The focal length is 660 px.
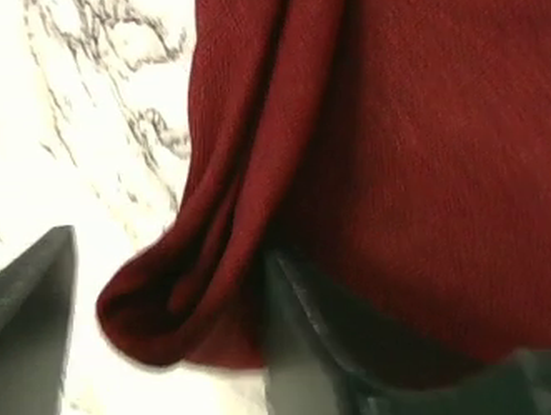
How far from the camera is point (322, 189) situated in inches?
5.75

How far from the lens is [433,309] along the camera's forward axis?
0.138 metres

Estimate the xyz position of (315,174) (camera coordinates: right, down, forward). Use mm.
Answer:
(8, -7, 146)

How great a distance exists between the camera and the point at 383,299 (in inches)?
5.65

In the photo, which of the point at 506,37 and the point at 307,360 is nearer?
the point at 307,360

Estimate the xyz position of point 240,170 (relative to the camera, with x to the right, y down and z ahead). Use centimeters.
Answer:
(-0.8, -0.8, 14.1)

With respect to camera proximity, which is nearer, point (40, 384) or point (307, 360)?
point (307, 360)

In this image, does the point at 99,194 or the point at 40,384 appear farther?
the point at 99,194

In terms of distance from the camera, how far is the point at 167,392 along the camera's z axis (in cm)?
21.6

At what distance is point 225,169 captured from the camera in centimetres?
13.9

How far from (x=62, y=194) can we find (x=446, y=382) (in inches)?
7.44

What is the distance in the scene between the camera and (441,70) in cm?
12.2

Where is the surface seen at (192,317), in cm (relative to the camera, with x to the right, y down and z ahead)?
(-1.9, 2.4, 14.6)

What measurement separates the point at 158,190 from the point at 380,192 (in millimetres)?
79

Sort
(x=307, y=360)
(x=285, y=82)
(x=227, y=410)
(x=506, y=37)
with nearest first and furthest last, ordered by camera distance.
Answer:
(x=307, y=360) → (x=506, y=37) → (x=285, y=82) → (x=227, y=410)

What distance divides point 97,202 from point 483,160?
13.7 centimetres

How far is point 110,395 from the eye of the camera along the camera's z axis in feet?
0.793

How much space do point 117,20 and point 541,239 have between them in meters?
0.129

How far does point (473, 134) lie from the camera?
121 mm

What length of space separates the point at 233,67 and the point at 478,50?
4.7 centimetres

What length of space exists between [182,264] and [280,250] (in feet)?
0.102

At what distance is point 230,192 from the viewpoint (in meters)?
0.141

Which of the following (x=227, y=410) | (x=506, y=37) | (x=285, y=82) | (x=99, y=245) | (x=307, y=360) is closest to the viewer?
(x=307, y=360)
